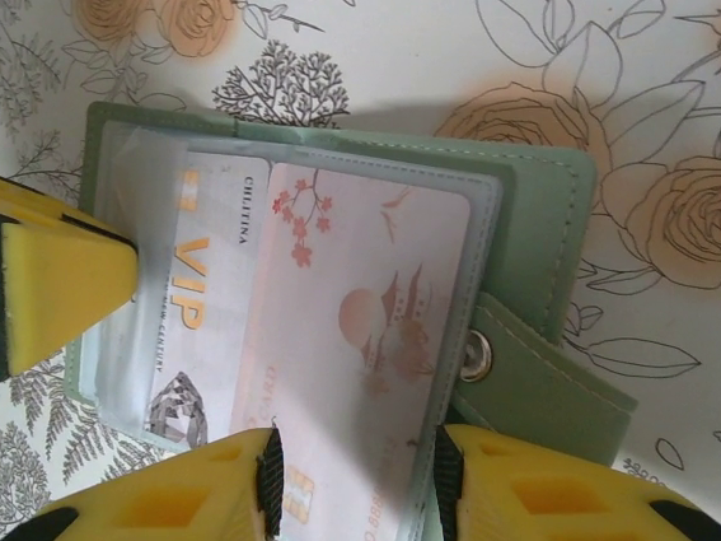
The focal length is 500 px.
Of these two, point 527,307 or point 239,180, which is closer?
point 527,307

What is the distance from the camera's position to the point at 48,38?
177mm

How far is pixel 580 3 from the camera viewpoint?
0.10m

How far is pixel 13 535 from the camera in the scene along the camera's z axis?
5.7cm

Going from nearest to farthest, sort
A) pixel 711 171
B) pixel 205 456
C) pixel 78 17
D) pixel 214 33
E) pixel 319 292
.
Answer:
pixel 205 456 < pixel 711 171 < pixel 319 292 < pixel 214 33 < pixel 78 17

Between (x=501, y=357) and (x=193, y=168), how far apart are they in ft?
0.32

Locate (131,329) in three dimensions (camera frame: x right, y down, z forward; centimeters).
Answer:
(-7.4, 1.9, 15.9)

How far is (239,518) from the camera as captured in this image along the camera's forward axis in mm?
63

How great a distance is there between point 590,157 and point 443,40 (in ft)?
0.15

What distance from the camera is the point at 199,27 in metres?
0.15

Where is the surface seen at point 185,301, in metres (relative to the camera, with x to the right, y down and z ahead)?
(-0.052, 0.009, 0.145)

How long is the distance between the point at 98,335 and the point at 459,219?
0.443 ft

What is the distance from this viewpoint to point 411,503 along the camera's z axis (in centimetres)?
10.9

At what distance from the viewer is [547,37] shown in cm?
10.8

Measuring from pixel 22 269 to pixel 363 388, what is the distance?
0.262 feet

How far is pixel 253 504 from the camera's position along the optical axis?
7.1 cm

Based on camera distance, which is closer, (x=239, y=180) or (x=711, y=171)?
(x=711, y=171)

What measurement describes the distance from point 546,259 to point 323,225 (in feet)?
0.17

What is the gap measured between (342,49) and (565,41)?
0.179 ft

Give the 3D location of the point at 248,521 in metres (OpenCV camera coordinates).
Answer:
(-0.015, 0.034, 0.067)

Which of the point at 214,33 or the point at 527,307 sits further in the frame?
the point at 214,33

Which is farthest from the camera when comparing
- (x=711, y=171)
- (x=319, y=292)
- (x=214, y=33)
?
(x=214, y=33)

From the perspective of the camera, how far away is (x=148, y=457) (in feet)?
0.56
